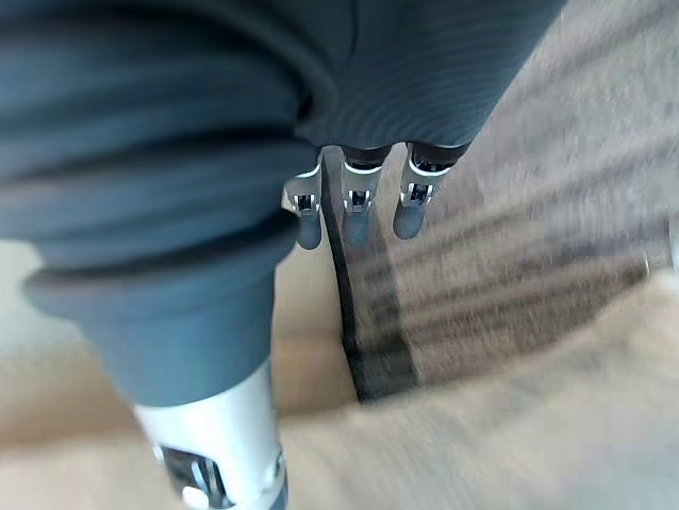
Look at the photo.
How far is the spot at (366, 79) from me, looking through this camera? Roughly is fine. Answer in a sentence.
Along the camera's viewing axis, the spot at (366, 79) is 0.07 meters out.
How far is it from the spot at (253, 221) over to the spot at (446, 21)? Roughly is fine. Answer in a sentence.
The actual distance between the spot at (253, 221) and the spot at (446, 21) is close to 0.05 meters.
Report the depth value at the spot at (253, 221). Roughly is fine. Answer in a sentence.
From where the picture was taken, the spot at (253, 221) is about 0.06 meters away.
